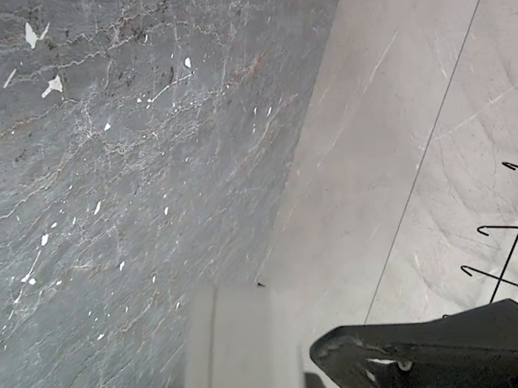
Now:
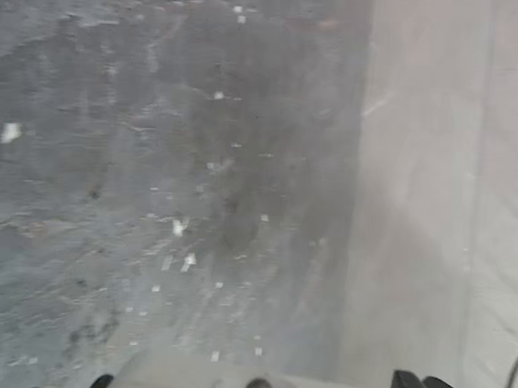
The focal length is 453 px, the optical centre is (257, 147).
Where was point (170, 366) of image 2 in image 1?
moved
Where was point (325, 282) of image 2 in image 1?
[266, 155]
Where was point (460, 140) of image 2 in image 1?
[444, 31]
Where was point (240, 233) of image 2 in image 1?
[146, 71]
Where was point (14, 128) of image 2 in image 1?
out of view
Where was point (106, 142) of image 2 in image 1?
out of view
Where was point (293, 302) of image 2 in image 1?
[220, 168]
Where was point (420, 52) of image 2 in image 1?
out of view
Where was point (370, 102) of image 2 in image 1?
out of view
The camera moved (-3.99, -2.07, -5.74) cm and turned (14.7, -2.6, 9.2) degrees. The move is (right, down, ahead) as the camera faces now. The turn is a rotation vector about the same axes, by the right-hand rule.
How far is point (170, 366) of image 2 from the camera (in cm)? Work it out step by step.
Match in image 1: it moved, so can't triangulate
Depth by eye ≈ 7.6 cm
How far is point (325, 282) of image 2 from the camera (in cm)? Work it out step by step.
Match in image 1: (266, 155)
Lens distortion: small, but non-square pixels can throw off triangulation
Depth by eye ≈ 57.9 cm
